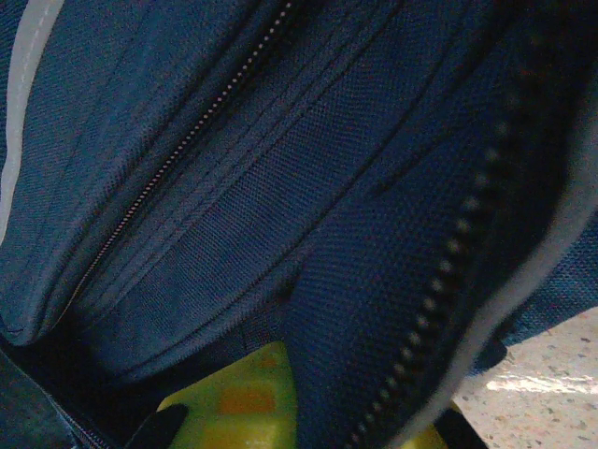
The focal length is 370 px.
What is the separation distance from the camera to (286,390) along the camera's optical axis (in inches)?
2.71

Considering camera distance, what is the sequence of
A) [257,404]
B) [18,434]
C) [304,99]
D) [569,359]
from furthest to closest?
[18,434]
[569,359]
[304,99]
[257,404]

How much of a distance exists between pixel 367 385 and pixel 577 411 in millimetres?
102

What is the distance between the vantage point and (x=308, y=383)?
0.230 feet

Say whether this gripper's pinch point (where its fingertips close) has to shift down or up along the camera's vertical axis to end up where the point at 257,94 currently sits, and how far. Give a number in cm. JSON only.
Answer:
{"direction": "up", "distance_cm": 7.2}

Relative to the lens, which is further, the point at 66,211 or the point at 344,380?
the point at 66,211

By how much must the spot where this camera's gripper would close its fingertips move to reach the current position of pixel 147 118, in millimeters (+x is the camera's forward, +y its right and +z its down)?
(9, -44, -65)

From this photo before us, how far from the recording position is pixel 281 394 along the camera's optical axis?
2.71 inches

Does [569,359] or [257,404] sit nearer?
[257,404]

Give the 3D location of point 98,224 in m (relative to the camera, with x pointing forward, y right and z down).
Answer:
(0.126, -0.070, -0.001)

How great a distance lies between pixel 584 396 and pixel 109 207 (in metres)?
0.169

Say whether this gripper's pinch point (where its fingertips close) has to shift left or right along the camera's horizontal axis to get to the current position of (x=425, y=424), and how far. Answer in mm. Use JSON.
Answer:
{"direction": "right", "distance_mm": 18}

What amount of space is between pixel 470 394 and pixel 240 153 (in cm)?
13.0

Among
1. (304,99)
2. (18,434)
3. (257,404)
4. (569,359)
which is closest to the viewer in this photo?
(257,404)

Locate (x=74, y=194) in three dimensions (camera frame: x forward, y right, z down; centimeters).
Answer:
(12.4, -7.7, -1.2)

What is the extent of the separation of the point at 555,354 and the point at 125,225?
0.155m

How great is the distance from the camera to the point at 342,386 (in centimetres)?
7.0

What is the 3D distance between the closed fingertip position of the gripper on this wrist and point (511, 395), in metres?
0.093

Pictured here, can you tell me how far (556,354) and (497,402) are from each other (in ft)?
0.106

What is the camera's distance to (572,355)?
0.119 m

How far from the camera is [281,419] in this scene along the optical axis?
61mm

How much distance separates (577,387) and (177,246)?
0.143 metres

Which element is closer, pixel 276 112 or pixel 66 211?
pixel 276 112

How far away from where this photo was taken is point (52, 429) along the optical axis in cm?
69.2

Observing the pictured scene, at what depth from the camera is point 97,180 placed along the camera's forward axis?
0.378ft

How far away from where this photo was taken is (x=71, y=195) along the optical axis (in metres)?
0.125

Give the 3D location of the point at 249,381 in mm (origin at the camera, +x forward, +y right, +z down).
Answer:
(72, -10, 30)
